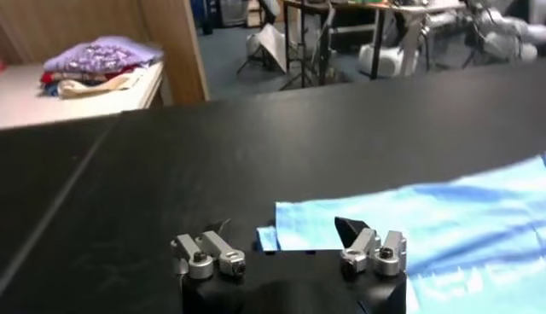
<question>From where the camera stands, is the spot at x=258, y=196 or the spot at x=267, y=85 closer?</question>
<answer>From the camera's viewpoint, the closer of the spot at x=258, y=196 and the spot at x=267, y=85 is the spot at x=258, y=196.</answer>
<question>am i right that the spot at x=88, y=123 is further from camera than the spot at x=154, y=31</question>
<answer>No</answer>
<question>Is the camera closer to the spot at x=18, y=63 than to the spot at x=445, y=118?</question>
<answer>No</answer>
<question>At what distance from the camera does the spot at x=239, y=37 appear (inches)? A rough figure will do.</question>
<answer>The scene depth at the spot at x=239, y=37 is 189 inches.</answer>
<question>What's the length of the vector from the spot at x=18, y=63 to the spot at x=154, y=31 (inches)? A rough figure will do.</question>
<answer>As the crow flies, the spot at x=18, y=63 to the spot at x=154, y=31 is 21 inches.</answer>
